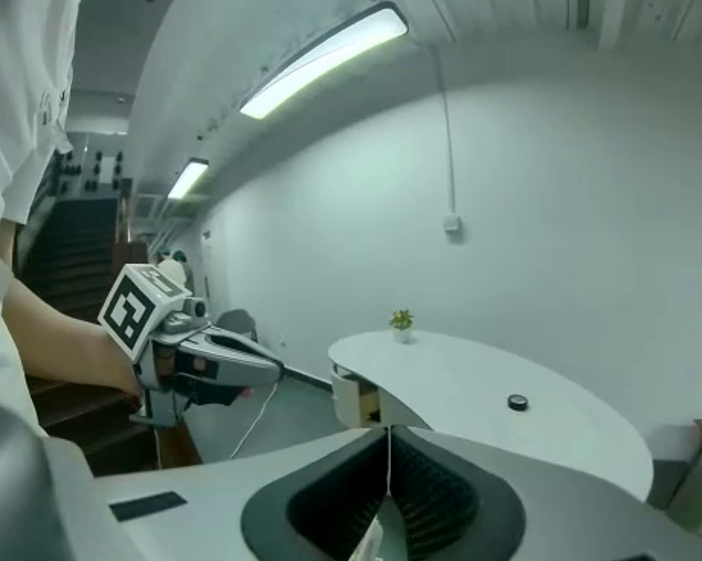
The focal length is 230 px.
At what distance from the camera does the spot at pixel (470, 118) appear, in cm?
About 115.2cm.

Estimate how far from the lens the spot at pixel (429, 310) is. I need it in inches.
About 54.5in.

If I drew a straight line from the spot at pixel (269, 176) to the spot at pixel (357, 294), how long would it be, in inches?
About 65.5in.

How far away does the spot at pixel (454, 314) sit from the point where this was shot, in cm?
About 128.4cm.

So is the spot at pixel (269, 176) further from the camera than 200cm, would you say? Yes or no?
Yes.

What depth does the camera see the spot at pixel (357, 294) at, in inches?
About 68.5in.

